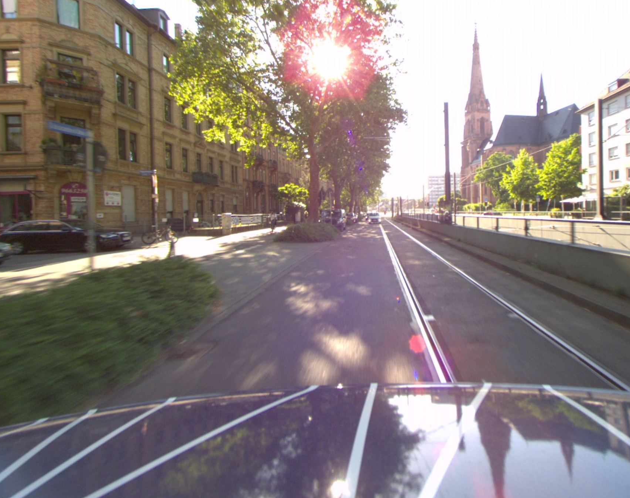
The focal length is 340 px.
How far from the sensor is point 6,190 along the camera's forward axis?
21.5 m

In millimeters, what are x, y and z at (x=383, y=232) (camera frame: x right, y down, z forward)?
(5512, -1301, 25511)

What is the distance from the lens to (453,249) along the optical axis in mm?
12508

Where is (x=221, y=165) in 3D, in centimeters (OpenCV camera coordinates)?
(-948, -895, 3727)

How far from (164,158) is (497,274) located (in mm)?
26119

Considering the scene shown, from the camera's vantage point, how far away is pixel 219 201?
36166mm

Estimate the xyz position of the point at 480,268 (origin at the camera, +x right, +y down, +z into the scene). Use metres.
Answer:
(4.65, 0.55, 8.75)

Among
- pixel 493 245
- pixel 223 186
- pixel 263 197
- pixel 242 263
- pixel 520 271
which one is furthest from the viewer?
pixel 263 197

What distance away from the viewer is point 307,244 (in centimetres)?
1766

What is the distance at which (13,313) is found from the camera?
4446 millimetres

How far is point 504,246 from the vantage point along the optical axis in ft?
28.3

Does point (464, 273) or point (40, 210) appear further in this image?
point (40, 210)

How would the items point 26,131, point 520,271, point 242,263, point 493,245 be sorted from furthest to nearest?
point 26,131, point 242,263, point 493,245, point 520,271

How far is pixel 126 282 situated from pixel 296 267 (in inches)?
210

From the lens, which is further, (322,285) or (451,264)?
(451,264)

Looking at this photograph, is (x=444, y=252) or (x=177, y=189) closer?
(x=444, y=252)

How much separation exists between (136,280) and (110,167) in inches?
769

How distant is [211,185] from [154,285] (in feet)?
90.3

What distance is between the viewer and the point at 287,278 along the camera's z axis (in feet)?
30.5

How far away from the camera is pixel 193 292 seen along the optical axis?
20.3 feet

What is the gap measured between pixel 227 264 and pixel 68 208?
49.8ft

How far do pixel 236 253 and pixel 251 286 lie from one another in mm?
6104

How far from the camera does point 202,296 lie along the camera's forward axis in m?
5.91
